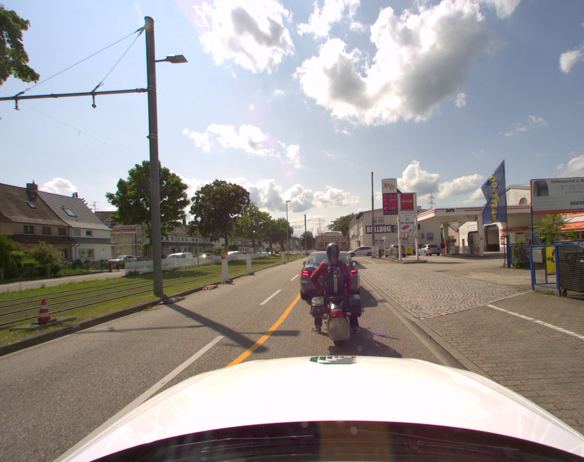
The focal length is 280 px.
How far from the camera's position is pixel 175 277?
2058 centimetres

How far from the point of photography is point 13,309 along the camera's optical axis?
1038cm

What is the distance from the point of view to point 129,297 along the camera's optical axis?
11254 millimetres

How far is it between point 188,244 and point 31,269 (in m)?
44.0

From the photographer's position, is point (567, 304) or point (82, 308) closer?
point (567, 304)

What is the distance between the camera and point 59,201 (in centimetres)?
4406

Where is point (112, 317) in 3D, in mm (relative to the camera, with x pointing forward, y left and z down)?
(7850, 4505, 2213)

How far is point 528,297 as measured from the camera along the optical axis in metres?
6.31

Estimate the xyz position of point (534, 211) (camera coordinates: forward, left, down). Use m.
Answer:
(7.42, -7.01, -0.56)

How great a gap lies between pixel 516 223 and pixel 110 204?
41995mm

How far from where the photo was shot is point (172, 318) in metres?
7.24

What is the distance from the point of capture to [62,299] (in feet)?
40.2

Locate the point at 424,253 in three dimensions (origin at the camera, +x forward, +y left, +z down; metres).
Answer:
(34.31, -17.04, 2.81)

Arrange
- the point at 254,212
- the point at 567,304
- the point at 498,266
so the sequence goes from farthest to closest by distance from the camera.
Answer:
the point at 254,212, the point at 498,266, the point at 567,304

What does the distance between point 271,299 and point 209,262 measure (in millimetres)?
28795

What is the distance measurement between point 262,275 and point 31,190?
39.2m

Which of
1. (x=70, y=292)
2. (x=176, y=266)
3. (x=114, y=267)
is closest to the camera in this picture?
(x=70, y=292)

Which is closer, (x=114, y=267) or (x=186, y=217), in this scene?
(x=186, y=217)

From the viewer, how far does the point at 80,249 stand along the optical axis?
41966 mm

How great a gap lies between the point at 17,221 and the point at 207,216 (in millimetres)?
18899

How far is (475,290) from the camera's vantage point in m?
7.96

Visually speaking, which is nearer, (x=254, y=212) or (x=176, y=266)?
(x=176, y=266)

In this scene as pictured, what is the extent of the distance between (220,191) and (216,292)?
3098 cm
